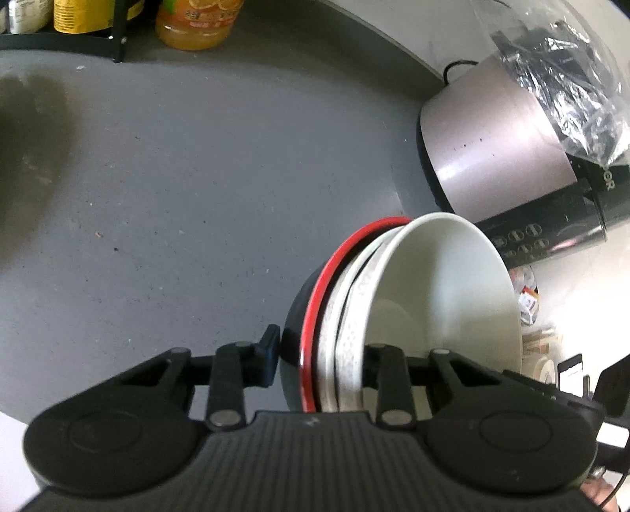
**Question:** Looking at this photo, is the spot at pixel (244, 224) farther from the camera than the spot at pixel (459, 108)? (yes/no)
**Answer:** No.

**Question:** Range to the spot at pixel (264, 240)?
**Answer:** 8.4 inches.

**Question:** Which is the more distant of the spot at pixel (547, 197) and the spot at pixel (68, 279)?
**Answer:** The spot at pixel (547, 197).

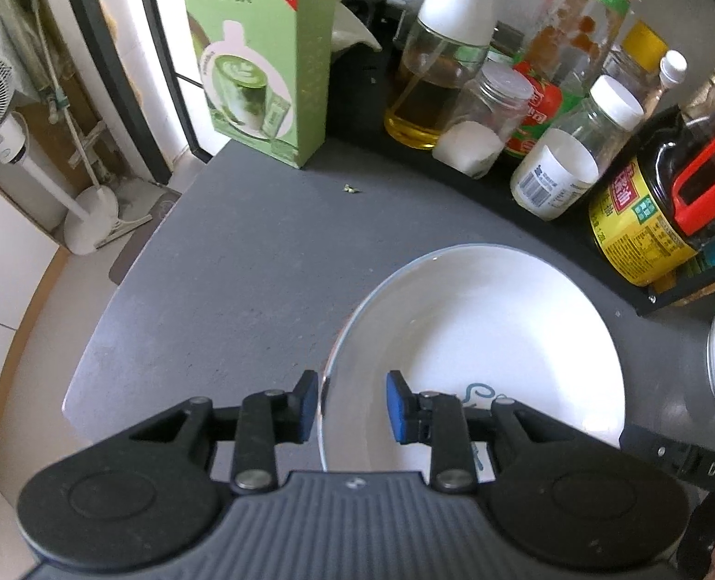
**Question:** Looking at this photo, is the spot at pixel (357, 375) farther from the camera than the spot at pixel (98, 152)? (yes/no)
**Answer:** No.

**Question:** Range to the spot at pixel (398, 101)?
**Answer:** 9.2 inches.

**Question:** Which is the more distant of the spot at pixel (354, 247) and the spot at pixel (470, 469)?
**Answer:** The spot at pixel (354, 247).

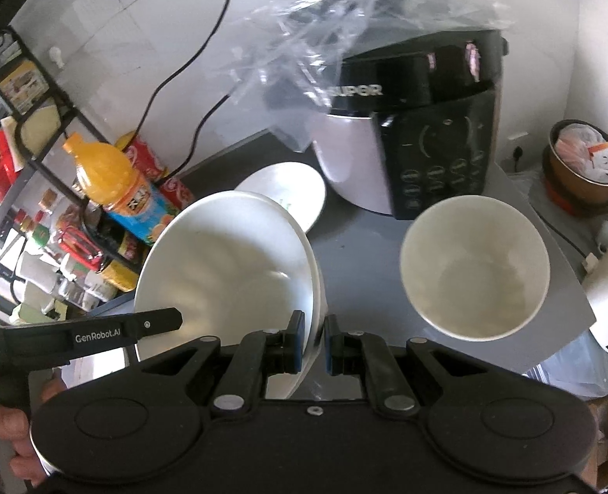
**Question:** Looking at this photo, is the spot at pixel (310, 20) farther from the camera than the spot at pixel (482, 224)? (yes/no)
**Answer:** No.

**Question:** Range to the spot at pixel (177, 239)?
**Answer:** 7.6 inches.

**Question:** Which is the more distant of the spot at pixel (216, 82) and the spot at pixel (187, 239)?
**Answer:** The spot at pixel (216, 82).

